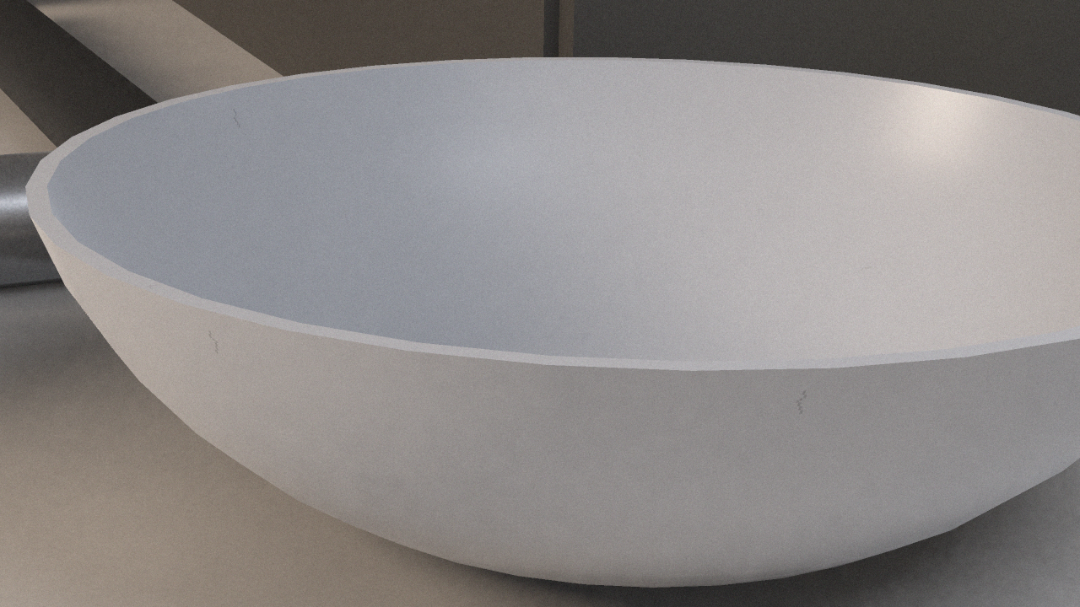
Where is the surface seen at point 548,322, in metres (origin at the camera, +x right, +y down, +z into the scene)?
(0.002, 0.003, 0.355)

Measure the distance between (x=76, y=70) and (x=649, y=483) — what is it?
0.30m

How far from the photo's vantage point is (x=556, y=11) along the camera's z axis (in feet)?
1.35

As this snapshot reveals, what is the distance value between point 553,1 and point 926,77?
0.305 feet

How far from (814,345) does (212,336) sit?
14.6 centimetres

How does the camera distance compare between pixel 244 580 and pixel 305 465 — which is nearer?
pixel 305 465

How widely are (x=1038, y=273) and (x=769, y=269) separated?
0.174ft

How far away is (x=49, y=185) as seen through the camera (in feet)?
0.92

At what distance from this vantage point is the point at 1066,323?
312 millimetres

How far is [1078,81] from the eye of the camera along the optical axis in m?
0.46

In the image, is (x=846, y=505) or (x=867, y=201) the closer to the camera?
(x=846, y=505)

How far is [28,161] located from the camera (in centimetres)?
38.9

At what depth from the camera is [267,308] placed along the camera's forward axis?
328mm

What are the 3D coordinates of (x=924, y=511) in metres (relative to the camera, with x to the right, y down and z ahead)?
(0.047, 0.026, 0.239)

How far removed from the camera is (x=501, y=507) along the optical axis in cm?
23.0

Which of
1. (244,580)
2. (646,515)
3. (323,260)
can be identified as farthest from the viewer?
(323,260)

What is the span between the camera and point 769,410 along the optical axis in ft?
0.70

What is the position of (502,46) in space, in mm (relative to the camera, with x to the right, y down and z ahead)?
(-8, -58, 435)

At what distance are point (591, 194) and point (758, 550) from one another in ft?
0.47

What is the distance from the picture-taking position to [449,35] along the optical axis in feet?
1.53

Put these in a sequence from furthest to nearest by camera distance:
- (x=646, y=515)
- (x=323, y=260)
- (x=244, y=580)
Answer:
(x=323, y=260)
(x=244, y=580)
(x=646, y=515)
